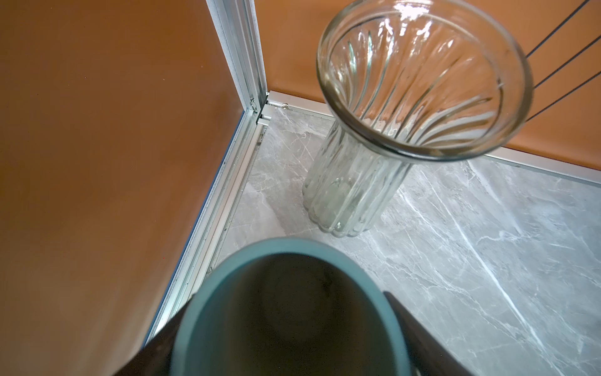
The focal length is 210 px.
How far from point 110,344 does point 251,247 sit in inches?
11.45

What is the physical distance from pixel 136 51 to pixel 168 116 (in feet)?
0.210

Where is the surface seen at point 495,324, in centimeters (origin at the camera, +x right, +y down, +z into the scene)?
(23.7, 15.3, 24.6)

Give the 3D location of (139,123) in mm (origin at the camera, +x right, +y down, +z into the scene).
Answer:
(-146, -54, 201)

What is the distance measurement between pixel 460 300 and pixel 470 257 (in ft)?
0.176

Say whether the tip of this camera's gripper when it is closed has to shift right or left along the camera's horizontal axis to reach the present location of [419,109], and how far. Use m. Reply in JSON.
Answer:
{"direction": "right", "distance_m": 0.086}

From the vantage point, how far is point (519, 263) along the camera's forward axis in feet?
0.875

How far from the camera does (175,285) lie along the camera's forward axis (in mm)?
295

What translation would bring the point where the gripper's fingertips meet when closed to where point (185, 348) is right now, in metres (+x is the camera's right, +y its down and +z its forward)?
(-0.032, -0.004, -0.030)

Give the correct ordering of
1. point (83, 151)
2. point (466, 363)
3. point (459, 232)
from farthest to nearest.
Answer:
point (459, 232) → point (466, 363) → point (83, 151)

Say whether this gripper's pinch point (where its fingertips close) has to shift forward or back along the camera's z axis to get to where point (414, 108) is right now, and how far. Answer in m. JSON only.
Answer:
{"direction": "forward", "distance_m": 0.050}

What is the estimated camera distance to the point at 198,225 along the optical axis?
32.5 centimetres

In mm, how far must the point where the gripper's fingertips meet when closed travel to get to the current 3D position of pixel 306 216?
201

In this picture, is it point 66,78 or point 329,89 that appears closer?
point 329,89

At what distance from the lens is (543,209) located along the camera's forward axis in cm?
28.9

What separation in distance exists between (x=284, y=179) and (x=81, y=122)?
0.709 feet

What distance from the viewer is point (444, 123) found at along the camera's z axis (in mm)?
119

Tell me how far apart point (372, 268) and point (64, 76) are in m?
0.331

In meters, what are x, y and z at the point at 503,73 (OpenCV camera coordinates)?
(0.100, -0.049, 0.100)

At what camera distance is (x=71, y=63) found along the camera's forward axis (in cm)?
14.1

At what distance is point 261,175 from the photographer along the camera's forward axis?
0.317 m

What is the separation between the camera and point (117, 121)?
180 mm

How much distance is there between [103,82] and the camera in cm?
16.2

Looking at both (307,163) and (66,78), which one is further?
(307,163)

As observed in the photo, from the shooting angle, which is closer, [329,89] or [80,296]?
[329,89]

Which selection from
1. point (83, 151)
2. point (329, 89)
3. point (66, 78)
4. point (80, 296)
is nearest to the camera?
point (329, 89)

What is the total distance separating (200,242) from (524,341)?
41.2 cm
